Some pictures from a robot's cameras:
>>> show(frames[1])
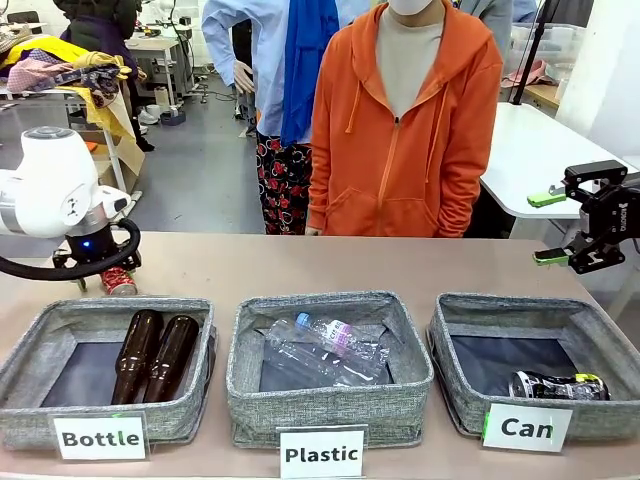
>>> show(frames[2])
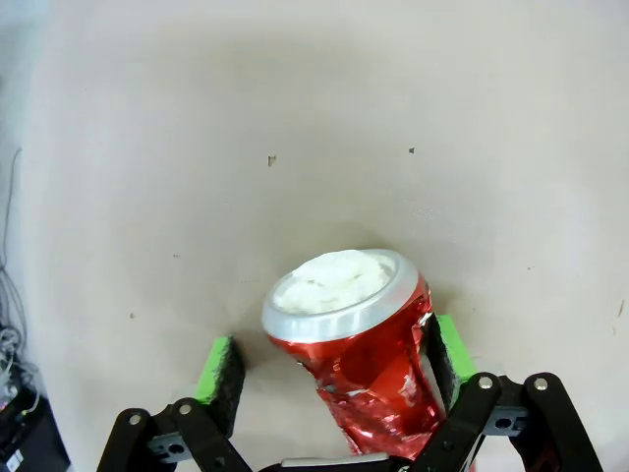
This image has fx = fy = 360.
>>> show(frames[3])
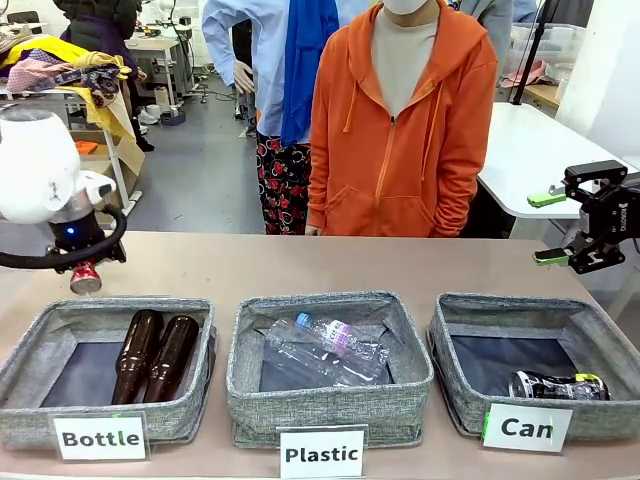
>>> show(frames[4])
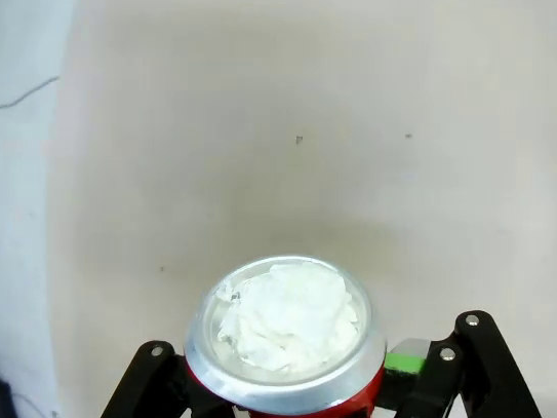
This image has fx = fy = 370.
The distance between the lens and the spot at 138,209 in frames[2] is 13 cm.
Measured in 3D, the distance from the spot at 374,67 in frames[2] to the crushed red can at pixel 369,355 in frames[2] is 10 cm.
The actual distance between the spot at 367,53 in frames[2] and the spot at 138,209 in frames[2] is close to 11 cm.
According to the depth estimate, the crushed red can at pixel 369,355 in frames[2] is 10 cm from the camera.
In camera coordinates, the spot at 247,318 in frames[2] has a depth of 14 cm.
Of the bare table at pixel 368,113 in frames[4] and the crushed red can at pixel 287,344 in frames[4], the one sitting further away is the bare table.
